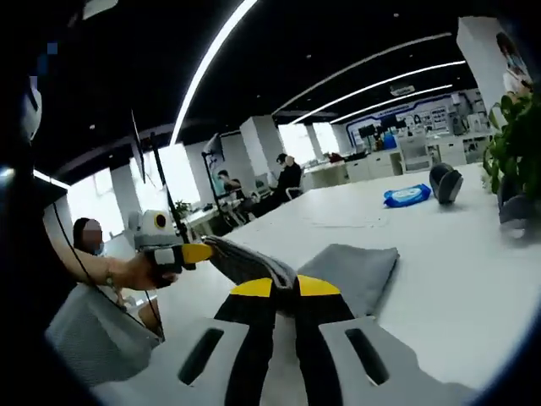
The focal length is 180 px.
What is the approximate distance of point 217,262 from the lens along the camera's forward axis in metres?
0.21

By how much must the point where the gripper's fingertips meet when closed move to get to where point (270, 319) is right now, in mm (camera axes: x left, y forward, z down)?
(15, -64, -3)

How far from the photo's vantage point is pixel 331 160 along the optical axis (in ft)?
12.37

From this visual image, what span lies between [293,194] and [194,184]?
9.947 feet

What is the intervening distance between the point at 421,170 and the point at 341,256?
2.48m

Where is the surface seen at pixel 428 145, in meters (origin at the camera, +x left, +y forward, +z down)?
(-2.041, 1.754, -0.728)

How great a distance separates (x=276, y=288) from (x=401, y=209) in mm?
539

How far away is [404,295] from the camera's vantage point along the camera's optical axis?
0.19 m

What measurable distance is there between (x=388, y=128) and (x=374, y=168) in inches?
142.24

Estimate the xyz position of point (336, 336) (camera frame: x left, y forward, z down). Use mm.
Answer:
(-20, 48, 50)

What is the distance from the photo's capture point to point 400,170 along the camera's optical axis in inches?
89.69

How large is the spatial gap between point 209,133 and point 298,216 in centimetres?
468.3

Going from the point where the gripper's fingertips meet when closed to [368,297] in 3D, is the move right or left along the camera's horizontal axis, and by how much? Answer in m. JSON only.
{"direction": "right", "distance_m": 0.120}

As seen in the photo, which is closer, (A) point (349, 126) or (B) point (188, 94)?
(B) point (188, 94)

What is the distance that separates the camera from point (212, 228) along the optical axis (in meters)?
3.02

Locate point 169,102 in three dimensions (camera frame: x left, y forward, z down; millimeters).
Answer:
(2059, 2521, -1775)

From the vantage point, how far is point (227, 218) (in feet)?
7.91

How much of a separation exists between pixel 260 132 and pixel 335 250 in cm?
460.7

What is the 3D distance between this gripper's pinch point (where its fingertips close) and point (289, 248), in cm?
41.0

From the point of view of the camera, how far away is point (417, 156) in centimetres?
198.4

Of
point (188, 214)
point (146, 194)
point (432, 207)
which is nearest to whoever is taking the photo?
point (432, 207)

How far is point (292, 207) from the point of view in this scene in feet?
3.40

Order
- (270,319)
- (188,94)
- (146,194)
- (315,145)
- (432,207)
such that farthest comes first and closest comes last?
(315,145)
(146,194)
(188,94)
(432,207)
(270,319)

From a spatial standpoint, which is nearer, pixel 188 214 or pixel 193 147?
pixel 188 214

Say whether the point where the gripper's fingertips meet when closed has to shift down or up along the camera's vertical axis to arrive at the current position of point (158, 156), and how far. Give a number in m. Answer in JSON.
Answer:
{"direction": "up", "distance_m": 0.317}

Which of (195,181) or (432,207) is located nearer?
(432,207)

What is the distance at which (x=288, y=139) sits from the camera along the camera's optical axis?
225.59 inches
